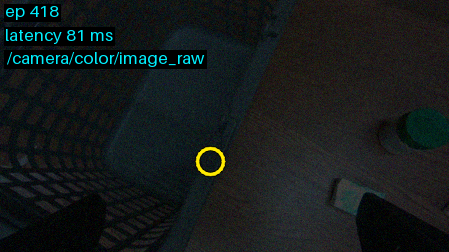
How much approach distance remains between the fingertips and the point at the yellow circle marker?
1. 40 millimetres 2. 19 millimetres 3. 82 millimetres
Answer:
3
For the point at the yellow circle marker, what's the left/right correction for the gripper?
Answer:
Left: 11 millimetres.
